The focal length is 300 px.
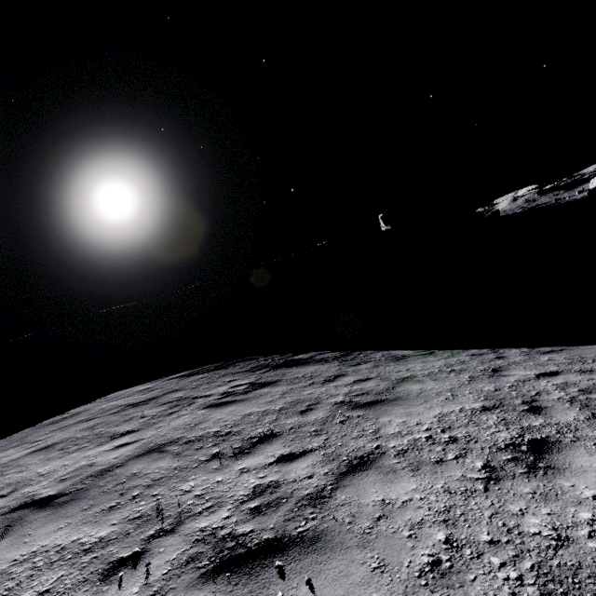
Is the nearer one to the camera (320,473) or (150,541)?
(150,541)

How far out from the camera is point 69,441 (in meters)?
7.78

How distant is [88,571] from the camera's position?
2.98 metres

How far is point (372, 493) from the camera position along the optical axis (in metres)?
3.41

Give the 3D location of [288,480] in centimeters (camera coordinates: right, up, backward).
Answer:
(-13, -246, -403)

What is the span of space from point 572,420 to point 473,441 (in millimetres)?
1574

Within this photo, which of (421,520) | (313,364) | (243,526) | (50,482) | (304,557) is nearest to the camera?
(304,557)

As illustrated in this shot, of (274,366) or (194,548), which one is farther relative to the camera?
(274,366)

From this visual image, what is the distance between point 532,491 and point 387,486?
1416mm

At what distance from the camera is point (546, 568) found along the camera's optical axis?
85.5 inches

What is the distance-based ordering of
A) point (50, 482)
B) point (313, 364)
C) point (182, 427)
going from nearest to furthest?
1. point (50, 482)
2. point (182, 427)
3. point (313, 364)

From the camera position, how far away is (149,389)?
1355cm

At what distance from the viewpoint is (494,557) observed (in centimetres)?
232

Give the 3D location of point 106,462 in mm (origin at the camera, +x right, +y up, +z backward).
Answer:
(-3655, -3139, -5691)

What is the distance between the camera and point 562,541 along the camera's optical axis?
2.37 m

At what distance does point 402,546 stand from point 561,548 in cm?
118

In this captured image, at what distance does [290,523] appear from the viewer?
10.3 ft

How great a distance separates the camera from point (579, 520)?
101 inches

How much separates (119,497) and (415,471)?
13.8ft

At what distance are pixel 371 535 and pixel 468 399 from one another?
4056mm

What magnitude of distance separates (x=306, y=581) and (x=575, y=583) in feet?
6.17

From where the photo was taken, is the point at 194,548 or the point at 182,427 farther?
the point at 182,427

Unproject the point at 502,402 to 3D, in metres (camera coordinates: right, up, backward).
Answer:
(3.70, -1.90, -5.39)
